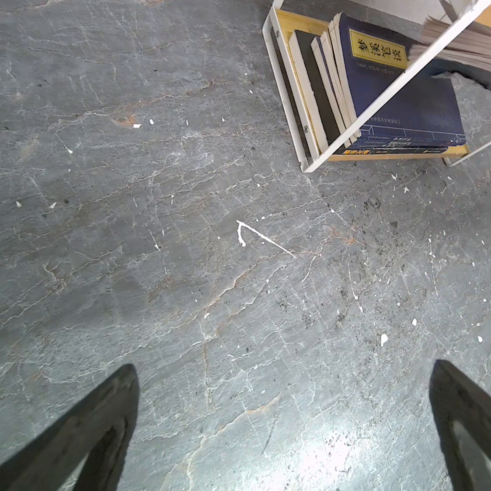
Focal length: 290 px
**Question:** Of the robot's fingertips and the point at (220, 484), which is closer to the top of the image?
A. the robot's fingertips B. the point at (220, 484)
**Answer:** A.

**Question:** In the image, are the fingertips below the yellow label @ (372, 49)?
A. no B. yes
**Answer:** B.

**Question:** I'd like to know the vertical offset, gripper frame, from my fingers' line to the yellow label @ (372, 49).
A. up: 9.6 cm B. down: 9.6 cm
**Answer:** A.

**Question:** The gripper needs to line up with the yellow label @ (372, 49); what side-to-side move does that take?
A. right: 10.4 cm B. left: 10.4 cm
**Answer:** A.

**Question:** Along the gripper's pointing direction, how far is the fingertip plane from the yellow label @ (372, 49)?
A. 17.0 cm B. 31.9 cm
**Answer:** B.

